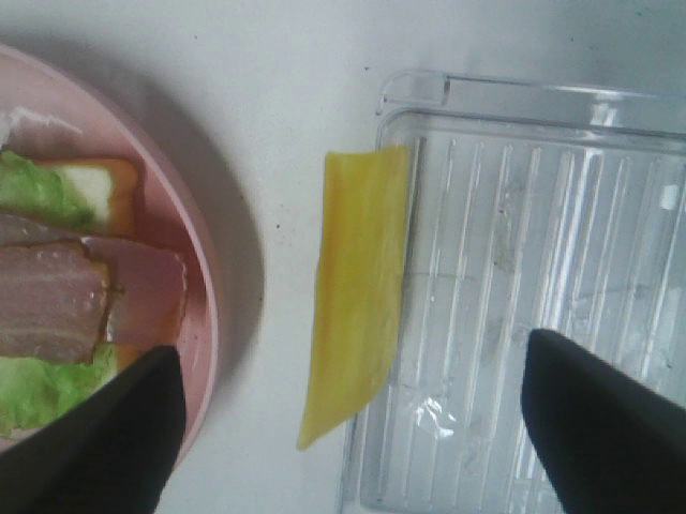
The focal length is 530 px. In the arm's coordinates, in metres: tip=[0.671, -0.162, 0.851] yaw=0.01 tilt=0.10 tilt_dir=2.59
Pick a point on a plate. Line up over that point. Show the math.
Plate: at (58, 118)
Spot straight below the gripper: (351, 309)
Offset right in the image ~ -0.125 m
Offset up in the image ~ 0.043 m
Image right, in the arm's axes = (cos(yaw), sin(yaw)) = (cos(0.01), sin(0.01)) = (1.000, 0.010)
Image up, in the arm's axes = (-sin(yaw), cos(yaw)) = (-0.010, 1.000)
Move = offset right * image right + offset up * image up = -0.125 * (1.000, 0.010) + 0.043 * (-0.010, 1.000) = (-0.125, 0.042) m
Target = tip + move = (0.671, -0.162) + (-0.125, 0.042) = (0.546, -0.120) m
Distance to move = sqrt((-0.125)**2 + 0.042**2) = 0.132 m
Lined up to begin with (within 0.02 m)? 0.132 >= 0.02, so no
